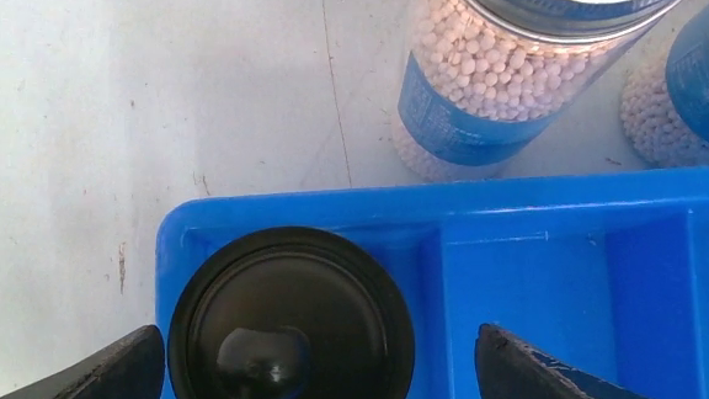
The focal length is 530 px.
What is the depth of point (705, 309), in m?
0.229
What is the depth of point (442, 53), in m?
0.136
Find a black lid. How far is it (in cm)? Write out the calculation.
Pixel: (291, 326)
Opposite edges: (169, 351), (414, 351)
Size in the image = 414 - 169 = 245 px
Real size ≈ 6.0 cm
Distance from the camera = focal length · real size / size in the image = 530 · 6.0 / 245 = 13.0 cm
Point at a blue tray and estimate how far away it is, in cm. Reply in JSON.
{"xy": [661, 274], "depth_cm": 19.2}
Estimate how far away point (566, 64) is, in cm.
12.1
